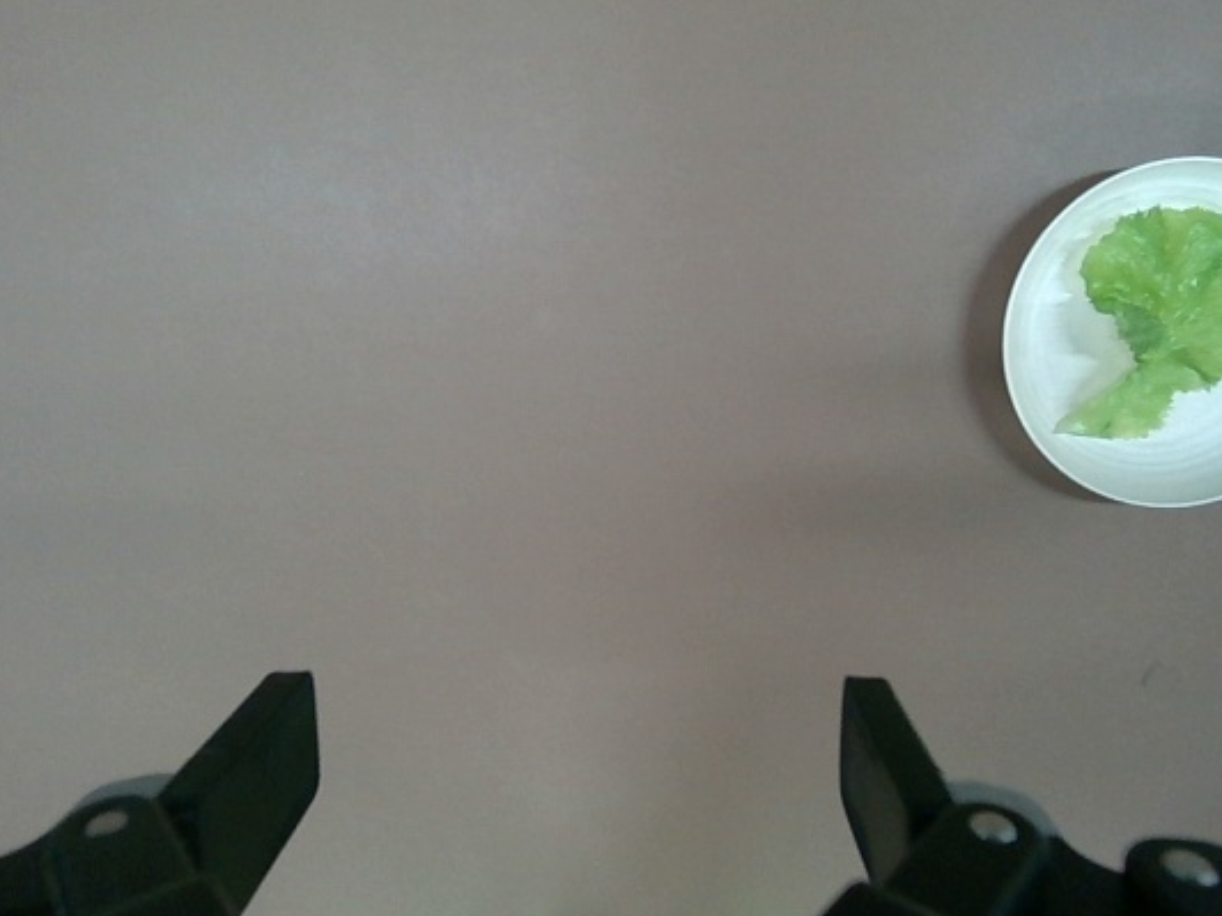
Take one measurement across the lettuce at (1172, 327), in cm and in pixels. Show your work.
Physical span ≈ 14.2 cm
Edge pixels: (1158, 426), (1189, 210)
Apparent span = √((1189 - 1158)² + (426 - 210)²) = 218 px
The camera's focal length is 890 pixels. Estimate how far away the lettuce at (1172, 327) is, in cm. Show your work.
Depth = focal length × physical span / apparent span = 890 × 14.2 / 218 = 58.0 cm
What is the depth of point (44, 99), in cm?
59.8
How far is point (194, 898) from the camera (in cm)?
8.4
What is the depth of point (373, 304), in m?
0.610
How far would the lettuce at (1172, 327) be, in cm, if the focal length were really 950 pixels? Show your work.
Depth = focal length × physical span / apparent span = 950 × 14.2 / 218 = 61.9 cm
